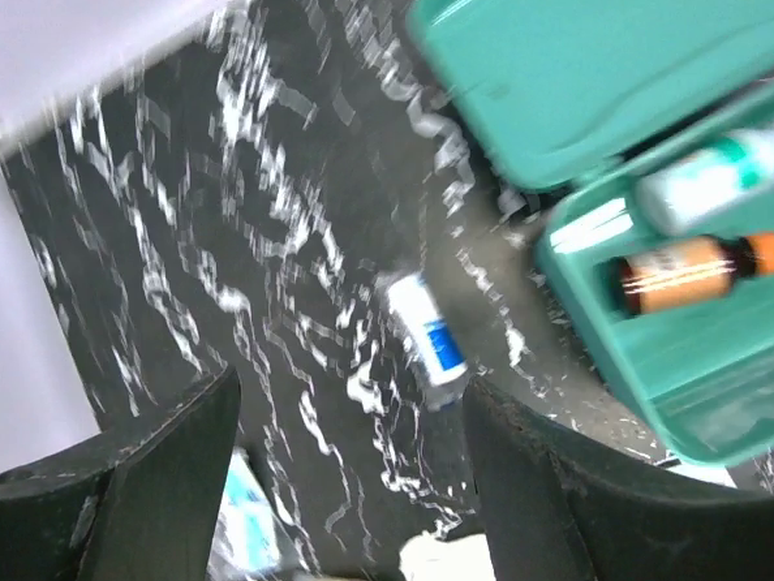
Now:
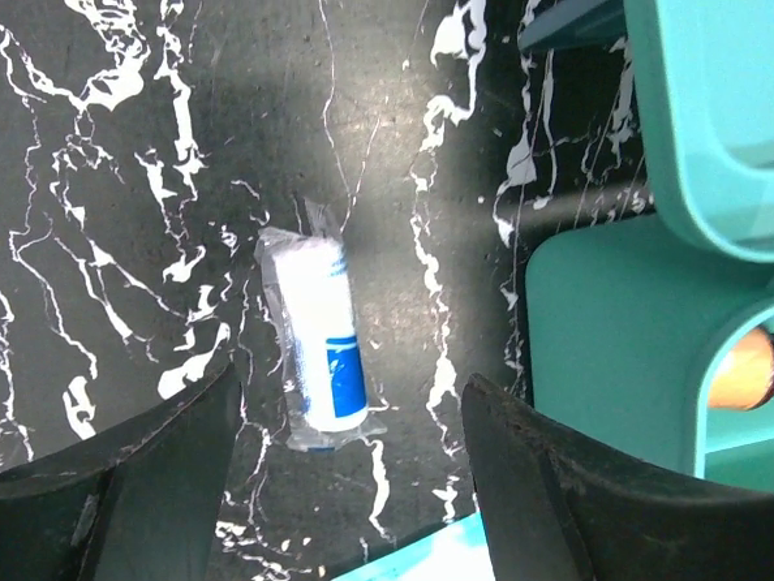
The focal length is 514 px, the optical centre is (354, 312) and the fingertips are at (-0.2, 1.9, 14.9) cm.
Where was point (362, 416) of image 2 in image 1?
[463, 368]
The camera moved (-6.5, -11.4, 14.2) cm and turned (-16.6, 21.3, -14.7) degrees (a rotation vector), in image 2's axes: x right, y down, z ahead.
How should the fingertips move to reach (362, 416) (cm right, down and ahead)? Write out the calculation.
Same point in image 1: (463, 368)
Lens distortion: small
Corrected for the turn = (463, 368) rotated by (16.6, -21.3, 14.7) degrees = (272, 219)
Parallax in y = 219 − 416 = -197 px
Pixels from centre = 219 − 312 = -93 px
Depth = (focal length × move down − pixels from centre × move ahead) / parallax = (514 × (-11.4) − (-93) × 14.2) / (-197) = (-5859.6 − (-1320.6)) / (-197) = -4539 / (-197) = 23.0 cm
Right of the camera = (x − centre x) × depth / focal length = (362 − 354) × 23.0 / 514 = 0.4 cm
Down from the camera = (y − centre y) × depth / focal length = (416 − 312) × 23.0 / 514 = 4.7 cm
Offset = (right, down, depth) − fingertips = (0.4, 4.7, 23.0) − (-0.2, 1.9, 14.9) = (0.6, 2.8, 8.1) cm
Would closing now pinch that exact spot? no
